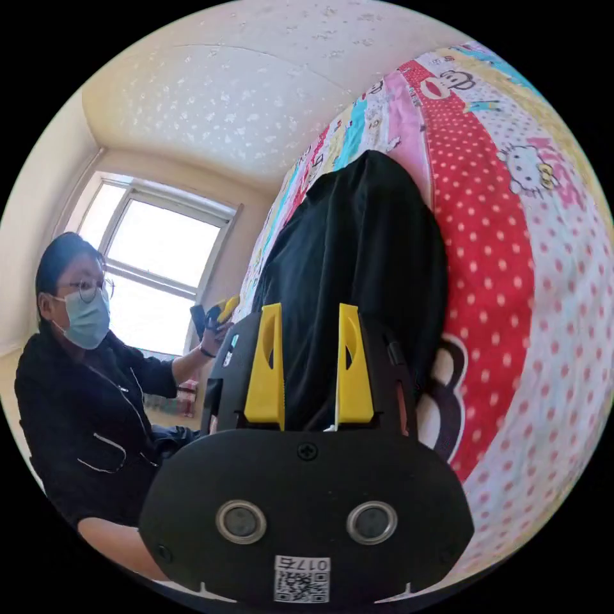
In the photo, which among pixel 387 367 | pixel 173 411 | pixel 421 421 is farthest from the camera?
pixel 173 411

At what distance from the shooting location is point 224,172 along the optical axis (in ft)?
4.12

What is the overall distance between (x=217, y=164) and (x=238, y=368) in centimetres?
190.4

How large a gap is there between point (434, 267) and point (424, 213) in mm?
63

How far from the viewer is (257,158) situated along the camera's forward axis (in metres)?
1.08

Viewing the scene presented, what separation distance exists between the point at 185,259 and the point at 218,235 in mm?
413

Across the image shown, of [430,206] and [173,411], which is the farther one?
[173,411]

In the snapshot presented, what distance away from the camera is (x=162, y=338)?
1.38 m

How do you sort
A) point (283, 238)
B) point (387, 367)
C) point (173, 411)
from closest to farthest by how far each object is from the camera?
point (387, 367) → point (283, 238) → point (173, 411)

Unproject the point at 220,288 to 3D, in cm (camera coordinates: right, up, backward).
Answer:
(-78.4, 22.0, -147.9)

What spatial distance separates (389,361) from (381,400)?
0.84 inches

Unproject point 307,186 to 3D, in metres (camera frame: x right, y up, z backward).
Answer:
(-0.001, 0.505, -0.610)

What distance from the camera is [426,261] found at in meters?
0.14

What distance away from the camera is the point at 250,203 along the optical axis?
4.880 feet

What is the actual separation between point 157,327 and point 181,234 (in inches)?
37.34

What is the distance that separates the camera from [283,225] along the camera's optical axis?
0.75 meters

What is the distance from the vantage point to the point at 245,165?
116.6 cm

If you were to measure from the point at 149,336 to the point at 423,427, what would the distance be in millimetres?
2053

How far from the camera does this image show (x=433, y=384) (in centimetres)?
11.7

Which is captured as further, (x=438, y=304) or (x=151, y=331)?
(x=151, y=331)

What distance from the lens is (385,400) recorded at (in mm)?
63

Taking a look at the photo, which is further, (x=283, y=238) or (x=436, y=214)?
(x=283, y=238)

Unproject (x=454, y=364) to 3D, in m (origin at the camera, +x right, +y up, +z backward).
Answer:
(0.113, -0.040, -0.107)
